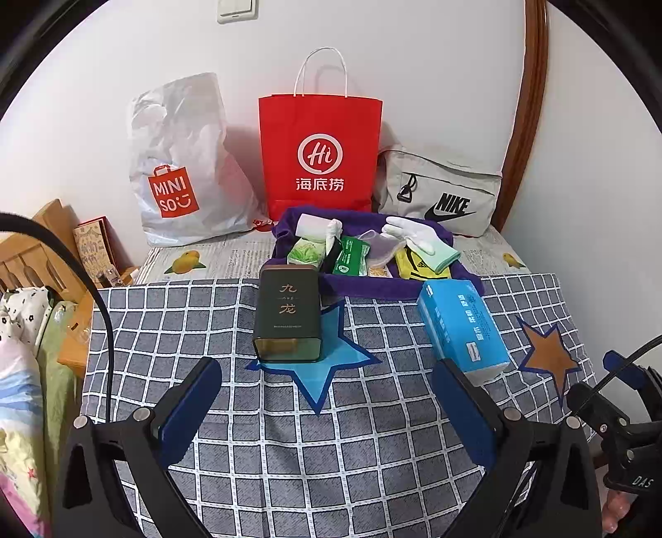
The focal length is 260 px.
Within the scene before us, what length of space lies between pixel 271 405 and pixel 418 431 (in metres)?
0.179

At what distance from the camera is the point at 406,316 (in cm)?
38.3

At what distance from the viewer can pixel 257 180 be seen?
1.894 feet

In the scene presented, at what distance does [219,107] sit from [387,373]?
49.4 centimetres

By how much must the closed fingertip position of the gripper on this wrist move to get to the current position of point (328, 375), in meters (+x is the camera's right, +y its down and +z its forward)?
(0.002, 0.076, 0.177)

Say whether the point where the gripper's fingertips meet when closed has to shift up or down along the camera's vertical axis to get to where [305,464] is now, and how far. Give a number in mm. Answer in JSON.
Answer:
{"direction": "down", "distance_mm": 157}

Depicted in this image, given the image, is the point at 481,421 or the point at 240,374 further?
the point at 240,374

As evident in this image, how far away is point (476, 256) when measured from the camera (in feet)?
1.669

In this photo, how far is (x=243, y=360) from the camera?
1.018 feet

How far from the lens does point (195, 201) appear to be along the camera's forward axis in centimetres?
38.9

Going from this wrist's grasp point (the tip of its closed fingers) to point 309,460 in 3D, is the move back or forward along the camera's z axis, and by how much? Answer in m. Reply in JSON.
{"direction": "forward", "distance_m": 0.100}

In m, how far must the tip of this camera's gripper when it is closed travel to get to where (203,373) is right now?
0.064

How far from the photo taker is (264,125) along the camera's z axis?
0.395m

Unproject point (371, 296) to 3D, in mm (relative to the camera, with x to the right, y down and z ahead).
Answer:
(70, 15, 397)

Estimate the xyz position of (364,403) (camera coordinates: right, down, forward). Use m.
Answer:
(0.045, 0.139, 0.279)

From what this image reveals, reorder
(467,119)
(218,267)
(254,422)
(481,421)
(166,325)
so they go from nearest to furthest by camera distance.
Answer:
(481,421) < (254,422) < (166,325) < (218,267) < (467,119)

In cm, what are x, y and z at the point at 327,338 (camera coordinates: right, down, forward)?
(0.0, 7.1, 34.8)

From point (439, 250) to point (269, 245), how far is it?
0.326 m

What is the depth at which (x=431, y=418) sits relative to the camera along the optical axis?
26.5cm

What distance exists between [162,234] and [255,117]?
0.336m

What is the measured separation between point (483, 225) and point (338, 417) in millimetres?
577

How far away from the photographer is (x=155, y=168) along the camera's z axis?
0.324 m

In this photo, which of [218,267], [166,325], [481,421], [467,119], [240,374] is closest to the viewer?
[481,421]

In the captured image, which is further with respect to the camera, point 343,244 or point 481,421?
point 343,244

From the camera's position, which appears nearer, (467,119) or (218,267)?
(218,267)

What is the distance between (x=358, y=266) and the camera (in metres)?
0.417

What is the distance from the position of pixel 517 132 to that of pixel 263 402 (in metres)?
0.936
